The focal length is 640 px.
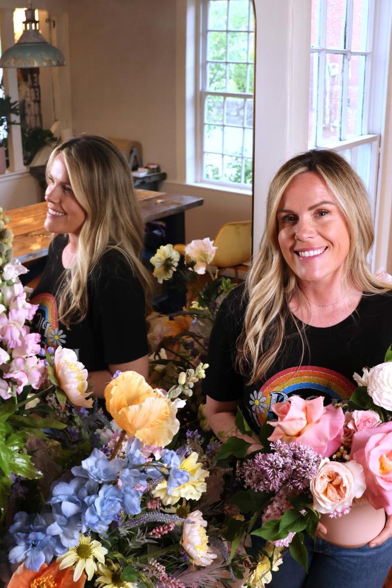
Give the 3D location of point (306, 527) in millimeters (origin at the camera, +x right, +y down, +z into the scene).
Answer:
(194, 410, 1142)

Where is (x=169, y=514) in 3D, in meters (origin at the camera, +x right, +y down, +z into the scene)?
(-0.05, 0.39, 1.16)

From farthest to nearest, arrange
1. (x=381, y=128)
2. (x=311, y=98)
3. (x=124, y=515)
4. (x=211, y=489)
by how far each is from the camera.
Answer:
(x=381, y=128) → (x=311, y=98) → (x=211, y=489) → (x=124, y=515)

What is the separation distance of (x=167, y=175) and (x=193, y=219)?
202 millimetres

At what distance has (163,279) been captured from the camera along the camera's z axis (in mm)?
1643

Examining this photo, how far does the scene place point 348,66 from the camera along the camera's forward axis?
2.73m

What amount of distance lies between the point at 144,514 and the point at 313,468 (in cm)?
31

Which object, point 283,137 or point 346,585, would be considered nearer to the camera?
point 346,585

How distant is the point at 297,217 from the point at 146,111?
0.42 m

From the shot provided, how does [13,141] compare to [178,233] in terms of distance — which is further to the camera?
[178,233]

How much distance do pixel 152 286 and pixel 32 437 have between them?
0.50m

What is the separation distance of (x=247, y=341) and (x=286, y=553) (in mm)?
507

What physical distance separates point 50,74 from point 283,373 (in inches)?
32.5

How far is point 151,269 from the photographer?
1.56m

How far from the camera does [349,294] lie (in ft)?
5.05

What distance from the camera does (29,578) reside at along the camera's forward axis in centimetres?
100

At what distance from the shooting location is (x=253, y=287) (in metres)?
1.59

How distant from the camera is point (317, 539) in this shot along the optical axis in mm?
1454

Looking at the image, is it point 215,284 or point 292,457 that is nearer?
point 292,457

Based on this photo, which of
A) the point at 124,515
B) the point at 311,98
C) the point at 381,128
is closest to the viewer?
the point at 124,515

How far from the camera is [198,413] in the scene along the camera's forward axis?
175 cm

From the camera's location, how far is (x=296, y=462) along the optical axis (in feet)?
3.58

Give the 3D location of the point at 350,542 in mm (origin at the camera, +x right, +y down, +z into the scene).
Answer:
(299, 480, 1258)
